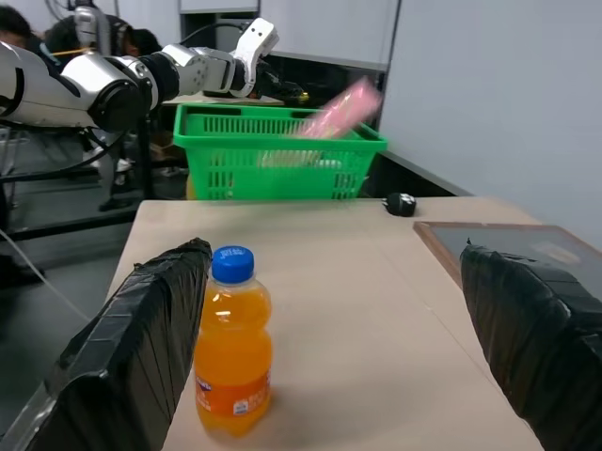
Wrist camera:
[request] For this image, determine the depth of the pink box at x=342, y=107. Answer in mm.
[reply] 672 mm or so.
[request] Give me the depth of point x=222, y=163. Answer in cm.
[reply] It's about 60.0 cm away.
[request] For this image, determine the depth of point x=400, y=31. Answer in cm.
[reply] Approximately 111.0 cm.
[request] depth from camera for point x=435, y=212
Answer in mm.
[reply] 661 mm, roughly.
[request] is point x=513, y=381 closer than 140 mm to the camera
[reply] Yes
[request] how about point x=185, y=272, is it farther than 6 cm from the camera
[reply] Yes
